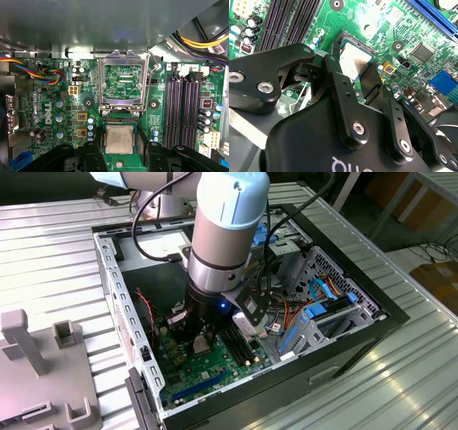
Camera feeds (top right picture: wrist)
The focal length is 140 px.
The range offset of the open socket at <352, 42> beyond the spot at pixel <430, 143> is 0.047 meters.
Along the camera's viewing axis, the spot at pixel <268, 54> is 0.083 meters out.
Taking depth into account, the spot at pixel <278, 55> and the spot at pixel <358, 15> are 0.084 meters apart.
Looking through the camera, the cpu at <354, 58> is about 0.151 meters away.
The spot at pixel <387, 141> sits 0.077 meters from the camera.
Looking at the spot at pixel <433, 108> and the spot at pixel <358, 15>, what sits nearer the lens is the spot at pixel <358, 15>.
